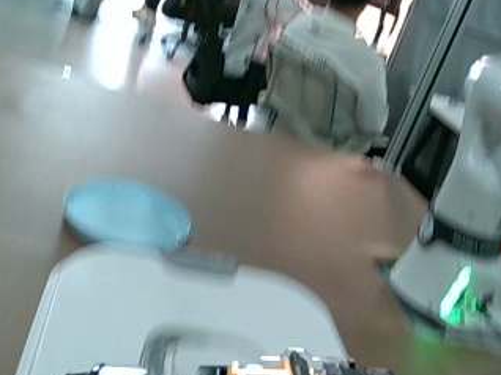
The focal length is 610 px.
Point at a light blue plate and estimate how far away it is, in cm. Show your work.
Position in the image: (111, 210)
Opposite edges: (63, 206), (190, 219)
Size in the image = √((190 - 63)² + (219 - 206)²) = 128 px
Real size ≈ 19.0 cm
Distance from the camera = focal length · real size / size in the image = 610 · 19.0 / 128 = 90.5 cm
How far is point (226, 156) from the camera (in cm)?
131.5
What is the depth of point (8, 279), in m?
0.682
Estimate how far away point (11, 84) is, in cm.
126.3
